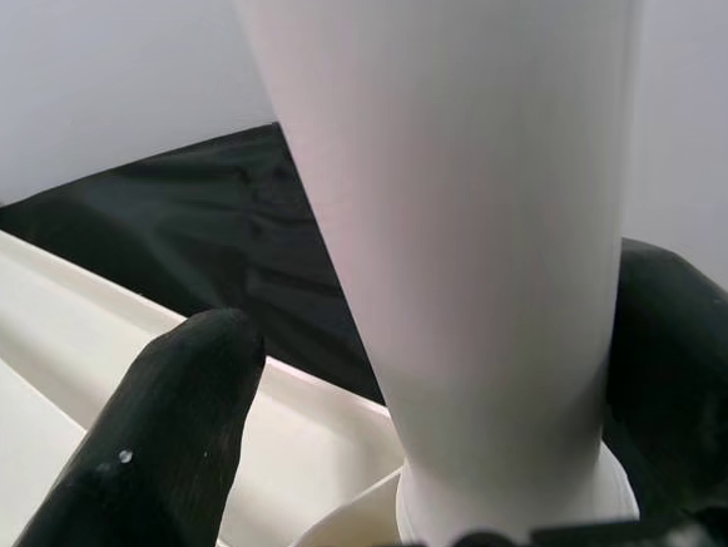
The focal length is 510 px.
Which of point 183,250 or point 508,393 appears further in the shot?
point 183,250

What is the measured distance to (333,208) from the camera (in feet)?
0.208

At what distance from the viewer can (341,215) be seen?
6.3 centimetres

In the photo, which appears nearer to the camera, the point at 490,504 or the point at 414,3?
the point at 414,3

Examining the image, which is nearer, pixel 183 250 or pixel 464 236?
pixel 464 236

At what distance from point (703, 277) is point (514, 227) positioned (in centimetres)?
3.4

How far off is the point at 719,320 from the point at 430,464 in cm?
4.9

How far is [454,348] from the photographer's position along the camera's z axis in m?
0.068

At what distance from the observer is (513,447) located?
7.8 cm

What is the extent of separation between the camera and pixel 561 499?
8.6cm

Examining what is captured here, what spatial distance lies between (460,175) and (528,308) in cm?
1.9

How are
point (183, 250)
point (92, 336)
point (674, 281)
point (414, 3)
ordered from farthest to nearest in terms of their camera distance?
point (183, 250) > point (92, 336) > point (674, 281) > point (414, 3)

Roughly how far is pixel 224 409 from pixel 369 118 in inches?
1.95

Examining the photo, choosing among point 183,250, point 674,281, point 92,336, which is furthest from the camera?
point 183,250

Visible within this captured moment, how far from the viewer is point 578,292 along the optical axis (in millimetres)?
64

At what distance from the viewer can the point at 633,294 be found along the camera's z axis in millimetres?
71

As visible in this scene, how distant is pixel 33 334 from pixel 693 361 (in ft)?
1.123

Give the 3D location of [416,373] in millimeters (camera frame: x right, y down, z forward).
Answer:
(8, 14, 74)

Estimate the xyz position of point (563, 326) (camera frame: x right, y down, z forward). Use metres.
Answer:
(0.025, 0.007, 0.066)

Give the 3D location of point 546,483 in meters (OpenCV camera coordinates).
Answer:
(0.029, 0.034, 0.083)

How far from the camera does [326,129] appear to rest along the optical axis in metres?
0.057

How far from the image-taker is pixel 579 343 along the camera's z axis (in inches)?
2.69
